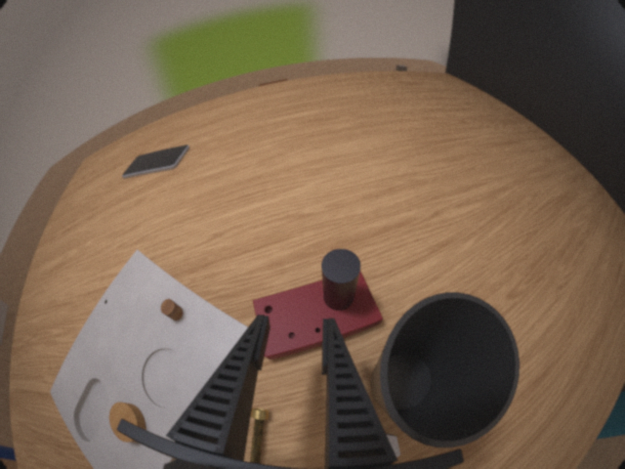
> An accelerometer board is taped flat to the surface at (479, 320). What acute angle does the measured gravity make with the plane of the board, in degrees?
7 deg
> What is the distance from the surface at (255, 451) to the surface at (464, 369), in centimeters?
14.9 cm
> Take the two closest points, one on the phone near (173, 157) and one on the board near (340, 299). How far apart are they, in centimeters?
29.0 cm
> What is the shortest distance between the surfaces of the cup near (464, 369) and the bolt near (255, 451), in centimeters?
7.5 cm
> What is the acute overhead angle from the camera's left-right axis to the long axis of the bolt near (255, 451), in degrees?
86 deg
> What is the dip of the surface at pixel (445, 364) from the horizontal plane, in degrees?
83 deg
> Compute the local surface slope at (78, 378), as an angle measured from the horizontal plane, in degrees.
0 deg
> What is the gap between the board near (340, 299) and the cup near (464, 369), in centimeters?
2.4 cm
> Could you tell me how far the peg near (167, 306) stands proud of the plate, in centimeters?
1.5 cm
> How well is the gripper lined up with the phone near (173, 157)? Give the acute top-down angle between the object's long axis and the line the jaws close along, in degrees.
0 deg
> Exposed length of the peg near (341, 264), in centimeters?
4.9 cm
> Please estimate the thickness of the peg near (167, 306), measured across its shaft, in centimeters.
1.4 cm
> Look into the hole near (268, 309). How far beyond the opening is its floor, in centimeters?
0.9 cm
